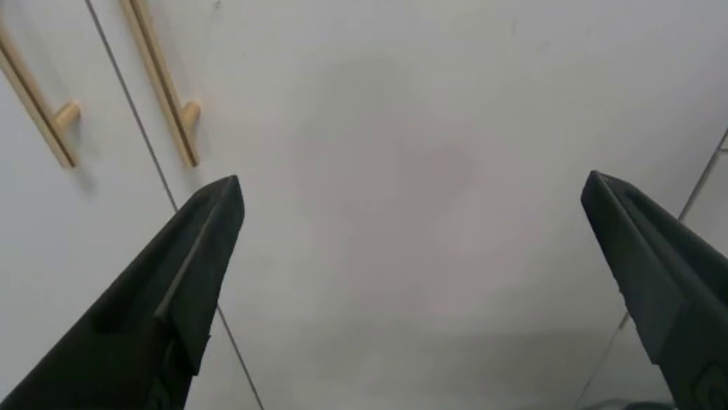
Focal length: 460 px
**Say how far pixel (373,311) is from pixel (318,218). I need it in millimetres.**
My estimate is 138 mm.

**Pixel (102,44) — depth? I need it in millimetres.**
Pixel (102,44) sits about 260 mm away.

**Compare pixel (629,50) with pixel (373,311): which one is closer to the camera?**
That's pixel (629,50).

